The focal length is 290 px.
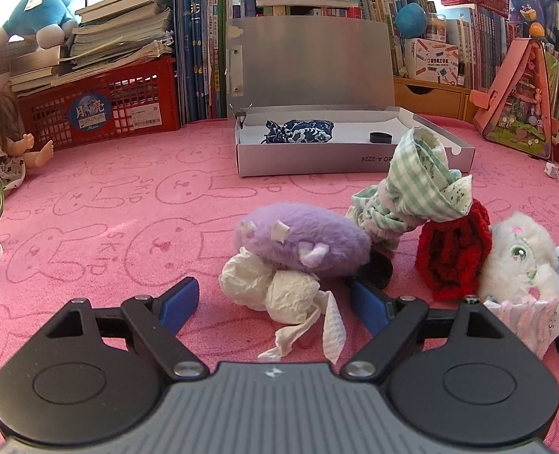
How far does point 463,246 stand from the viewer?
0.138 m

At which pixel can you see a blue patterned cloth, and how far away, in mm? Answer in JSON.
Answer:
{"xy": [299, 131], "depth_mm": 332}

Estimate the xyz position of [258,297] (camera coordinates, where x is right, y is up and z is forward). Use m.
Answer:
(-0.011, -0.035, 0.143)

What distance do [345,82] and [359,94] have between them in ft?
0.117

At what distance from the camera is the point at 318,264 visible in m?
0.135

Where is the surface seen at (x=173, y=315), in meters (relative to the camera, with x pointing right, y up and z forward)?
(-0.044, -0.037, 0.112)

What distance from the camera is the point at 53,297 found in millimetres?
153

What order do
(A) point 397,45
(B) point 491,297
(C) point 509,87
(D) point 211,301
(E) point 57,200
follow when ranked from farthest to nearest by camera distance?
(A) point 397,45 > (C) point 509,87 > (E) point 57,200 > (D) point 211,301 > (B) point 491,297

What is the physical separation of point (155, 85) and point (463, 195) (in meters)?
0.517

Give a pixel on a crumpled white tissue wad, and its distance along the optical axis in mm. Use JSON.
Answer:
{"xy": [272, 287], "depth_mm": 141}

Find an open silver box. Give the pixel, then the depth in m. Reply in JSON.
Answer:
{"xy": [354, 160], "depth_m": 0.297}

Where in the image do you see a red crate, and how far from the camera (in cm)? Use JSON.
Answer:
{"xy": [101, 102], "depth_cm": 44.8}

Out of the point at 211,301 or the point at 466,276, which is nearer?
the point at 466,276

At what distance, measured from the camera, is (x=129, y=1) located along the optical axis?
342 mm

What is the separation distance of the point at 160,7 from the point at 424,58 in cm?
53.8

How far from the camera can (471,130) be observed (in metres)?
0.520

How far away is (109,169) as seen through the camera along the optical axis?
0.343 metres

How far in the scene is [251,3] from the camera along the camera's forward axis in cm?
43.0

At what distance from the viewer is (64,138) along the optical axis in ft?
1.536

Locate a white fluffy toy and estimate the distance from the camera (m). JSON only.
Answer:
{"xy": [521, 266], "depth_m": 0.120}

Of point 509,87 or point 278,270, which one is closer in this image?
point 278,270

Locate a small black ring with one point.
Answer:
(381, 137)

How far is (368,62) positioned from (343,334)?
521mm
